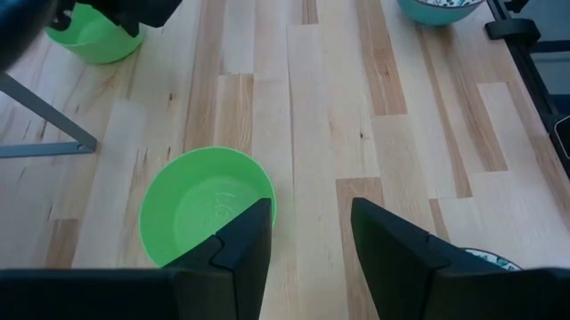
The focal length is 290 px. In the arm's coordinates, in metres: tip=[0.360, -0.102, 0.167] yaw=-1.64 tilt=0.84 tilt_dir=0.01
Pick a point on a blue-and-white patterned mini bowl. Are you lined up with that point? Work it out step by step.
Blue-and-white patterned mini bowl: at (434, 12)
Going straight down, the gripper lands at: (317, 272)
Offset right in the image ≈ 0.148 m
Offset up in the image ≈ 0.270 m
Image right, in the arm's axes = (cos(yaw), sin(yaw)) = (cos(-1.64), sin(-1.64)) = (-0.069, -0.998)
Image up, in the arm's axes = (-sin(yaw), cos(yaw)) = (0.998, -0.069)
Move = offset right × image right + offset up × image up = 0.148 × (-0.069, -0.998) + 0.270 × (0.998, -0.069) = (0.259, -0.166) m
Target = tip + move = (0.360, -0.102) + (0.259, -0.166) = (0.619, -0.268) m
Length of the move = √(0.259² + (-0.166)²) = 0.308 m
Lined up (within 0.02 m)? 0.308 ≥ 0.02, so no
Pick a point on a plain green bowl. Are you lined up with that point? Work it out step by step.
Plain green bowl: at (215, 181)
Going straight down, the gripper lands at: (317, 272)
Offset right in the image ≈ -0.101 m
Offset up in the image ≈ 0.088 m
Image right, in the arm's axes = (cos(yaw), sin(yaw)) = (cos(-1.64), sin(-1.64)) = (-0.069, -0.998)
Image up, in the arm's axes = (-sin(yaw), cos(yaw)) = (0.998, -0.069)
Move = offset right × image right + offset up × image up = -0.101 × (-0.069, -0.998) + 0.088 × (0.998, -0.069) = (0.095, 0.095) m
Target = tip + move = (0.360, -0.102) + (0.095, 0.095) = (0.455, -0.007) m
Length of the move = √(0.095² + 0.095²) = 0.134 m
Lined up (within 0.02 m)? 0.134 ≥ 0.02, so no
